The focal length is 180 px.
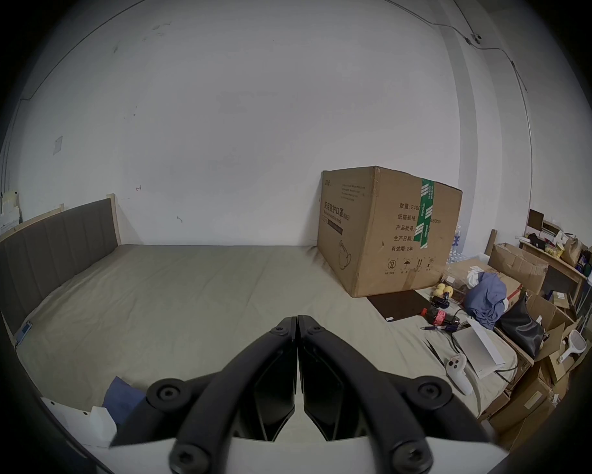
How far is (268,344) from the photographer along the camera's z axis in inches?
2.84

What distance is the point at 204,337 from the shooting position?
42.7 centimetres

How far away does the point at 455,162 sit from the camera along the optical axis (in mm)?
1201

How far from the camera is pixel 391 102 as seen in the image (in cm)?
98.5

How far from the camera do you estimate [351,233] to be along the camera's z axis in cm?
71.7

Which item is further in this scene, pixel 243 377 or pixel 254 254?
pixel 254 254

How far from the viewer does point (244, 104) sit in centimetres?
90.1

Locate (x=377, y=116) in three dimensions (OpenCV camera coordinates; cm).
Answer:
(55.8, -83.9, 101.9)

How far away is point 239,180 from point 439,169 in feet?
5.27

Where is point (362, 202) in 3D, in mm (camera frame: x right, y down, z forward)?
(240, -126, 623)

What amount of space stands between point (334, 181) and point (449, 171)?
4.180 feet

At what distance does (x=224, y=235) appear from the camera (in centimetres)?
113.5

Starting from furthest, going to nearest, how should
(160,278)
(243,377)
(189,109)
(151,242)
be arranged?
(151,242) > (189,109) > (160,278) > (243,377)

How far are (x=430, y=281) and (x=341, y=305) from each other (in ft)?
1.68

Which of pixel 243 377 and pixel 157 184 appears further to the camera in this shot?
pixel 157 184

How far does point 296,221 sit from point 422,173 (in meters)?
1.10

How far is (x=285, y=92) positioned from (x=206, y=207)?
87.4 cm

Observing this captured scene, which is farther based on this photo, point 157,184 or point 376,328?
point 157,184

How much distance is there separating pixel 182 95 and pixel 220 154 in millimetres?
531

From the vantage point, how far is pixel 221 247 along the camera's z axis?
3.539 ft

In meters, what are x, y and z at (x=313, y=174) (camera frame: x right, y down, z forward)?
(0.110, -0.389, 1.106)

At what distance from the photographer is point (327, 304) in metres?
0.62

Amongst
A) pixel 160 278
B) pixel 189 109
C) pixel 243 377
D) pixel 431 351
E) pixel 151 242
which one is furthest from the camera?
pixel 151 242
